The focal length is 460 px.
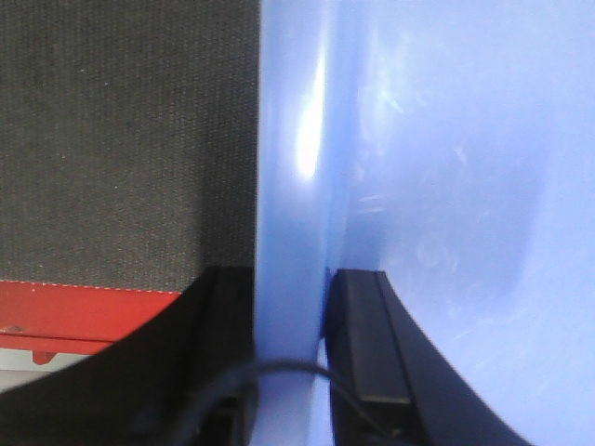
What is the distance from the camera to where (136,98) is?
0.641 ft

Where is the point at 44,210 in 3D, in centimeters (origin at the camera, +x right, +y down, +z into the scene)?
(-10.8, 0.4, 20.5)

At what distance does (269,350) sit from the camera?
0.09m

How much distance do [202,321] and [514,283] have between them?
0.09 meters

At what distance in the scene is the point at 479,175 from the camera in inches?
4.97

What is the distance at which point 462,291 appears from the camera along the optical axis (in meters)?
0.14

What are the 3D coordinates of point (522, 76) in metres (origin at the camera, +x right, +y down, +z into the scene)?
(0.061, -0.032, 0.119)

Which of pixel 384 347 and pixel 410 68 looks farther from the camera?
pixel 410 68

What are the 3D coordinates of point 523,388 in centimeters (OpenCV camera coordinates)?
(7.5, 5.9, 14.6)

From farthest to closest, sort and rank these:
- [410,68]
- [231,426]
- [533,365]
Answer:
[533,365], [410,68], [231,426]

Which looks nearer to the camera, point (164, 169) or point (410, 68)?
point (410, 68)

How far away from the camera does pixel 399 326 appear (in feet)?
0.29

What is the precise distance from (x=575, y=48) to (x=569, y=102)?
0.53 inches

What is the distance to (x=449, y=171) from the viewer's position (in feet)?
0.42

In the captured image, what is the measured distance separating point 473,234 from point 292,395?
0.232 ft

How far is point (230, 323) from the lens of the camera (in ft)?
0.29

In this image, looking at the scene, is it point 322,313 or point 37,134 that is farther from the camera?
point 37,134

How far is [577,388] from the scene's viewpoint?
0.486 ft

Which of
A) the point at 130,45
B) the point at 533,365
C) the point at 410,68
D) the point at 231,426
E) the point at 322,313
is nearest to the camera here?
the point at 231,426

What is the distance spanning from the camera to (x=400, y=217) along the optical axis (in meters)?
0.13

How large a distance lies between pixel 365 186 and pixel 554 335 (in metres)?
0.08

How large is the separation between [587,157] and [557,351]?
0.06 meters

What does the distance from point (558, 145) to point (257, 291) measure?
0.09 meters
